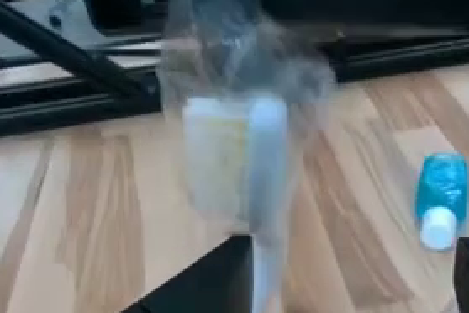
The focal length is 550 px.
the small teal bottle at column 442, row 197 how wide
0.037 m
